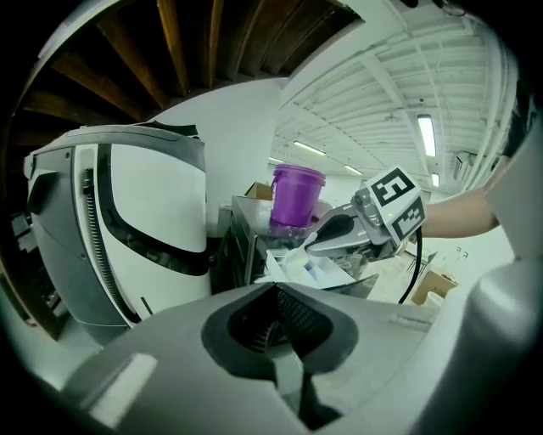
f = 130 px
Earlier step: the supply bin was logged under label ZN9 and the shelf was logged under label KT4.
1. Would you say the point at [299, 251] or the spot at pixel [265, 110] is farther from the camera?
The spot at pixel [265, 110]
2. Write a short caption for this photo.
Gripper view of a cluttered workshop
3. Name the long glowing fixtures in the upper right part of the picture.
Ceiling lights
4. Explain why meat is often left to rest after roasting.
Resting lets the juices settle back through the meat so that fewer run out when it is cut.
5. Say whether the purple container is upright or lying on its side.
The purple container is upright.
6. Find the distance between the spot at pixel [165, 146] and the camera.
9.5 in
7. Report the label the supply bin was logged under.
The supply bin was logged under label ZN9.
